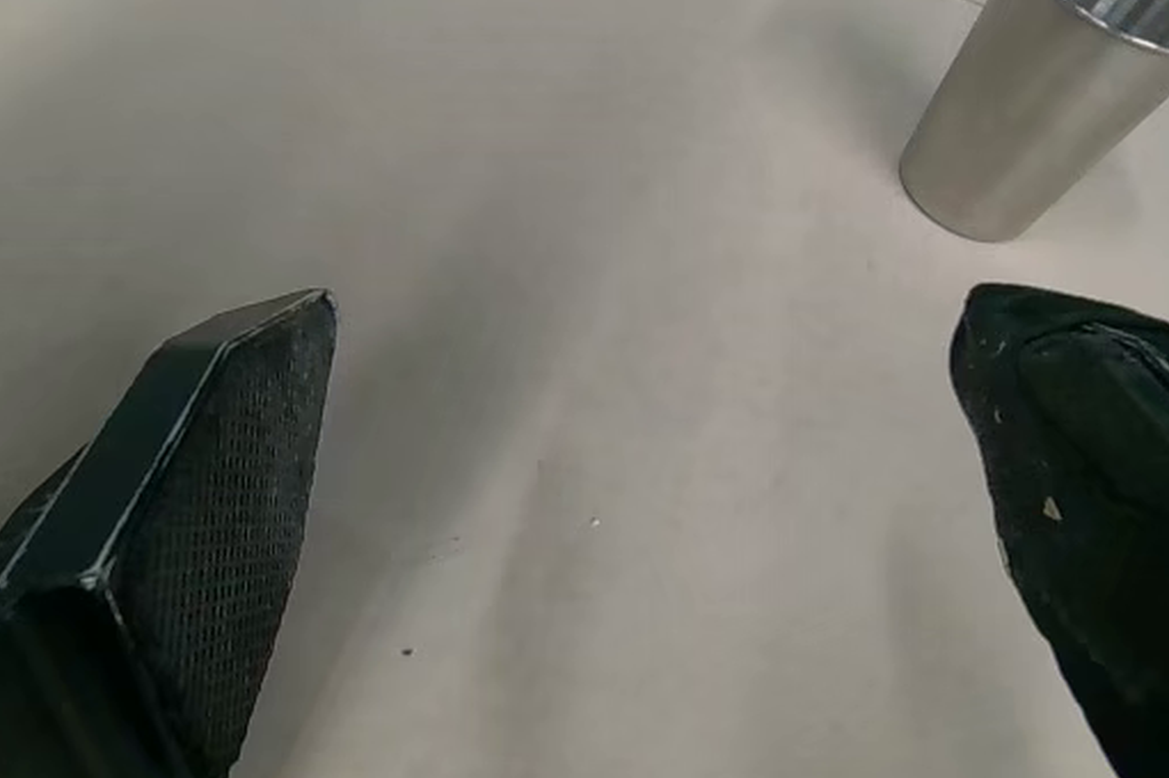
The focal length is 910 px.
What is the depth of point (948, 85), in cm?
26.6
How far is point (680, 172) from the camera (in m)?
0.261
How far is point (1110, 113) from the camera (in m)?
0.240
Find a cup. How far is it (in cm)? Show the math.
Location: (1069, 74)
Edge pixels: (986, 4), (1113, 148)
Apparent size = √((1113 - 986)² + (148 - 4)²) = 192 px
True size ≈ 5.4 cm
Distance = focal length · true size / apparent size = 910 · 5.4 / 192 = 25.6 cm
